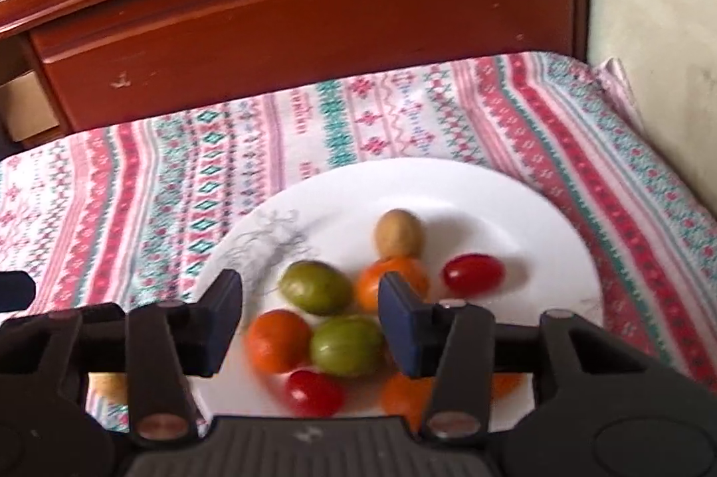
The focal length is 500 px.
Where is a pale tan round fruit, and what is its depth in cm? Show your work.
Position in the image: (397, 233)
Endpoints: (373, 234), (423, 232)
Size in the image = √((423 − 373)² + (234 − 232)²) = 50 px
Physical size ≈ 2.5 cm
Depth = focal length × physical size ÷ size in the image = 500 × 2.5 ÷ 50 = 25.0 cm
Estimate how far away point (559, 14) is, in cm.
35.3
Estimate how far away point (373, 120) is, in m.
0.359
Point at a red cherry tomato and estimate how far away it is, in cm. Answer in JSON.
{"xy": [312, 394], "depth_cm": 19.3}
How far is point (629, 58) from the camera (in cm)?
32.5
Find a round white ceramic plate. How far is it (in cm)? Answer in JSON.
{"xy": [471, 209], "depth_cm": 27.0}
